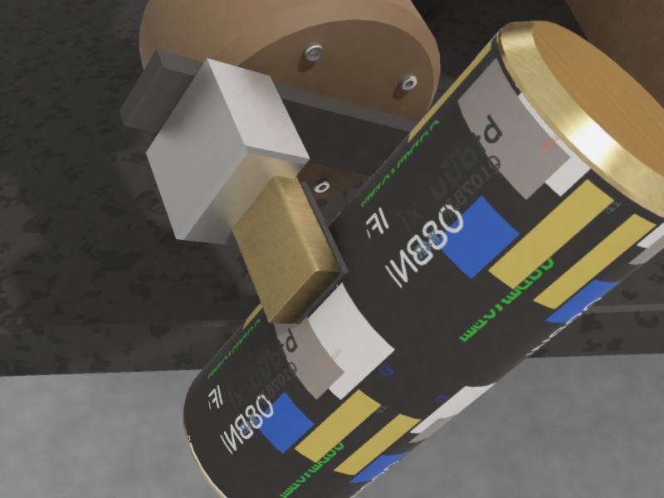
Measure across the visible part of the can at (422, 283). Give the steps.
Physical size ≈ 5.0 cm
Opposite edges: (340, 211), (515, 365)
Size in the image = √((515 - 340)² + (365 - 211)²) = 233 px
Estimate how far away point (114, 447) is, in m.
1.346
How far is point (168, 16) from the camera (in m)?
0.220
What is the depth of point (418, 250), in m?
0.166
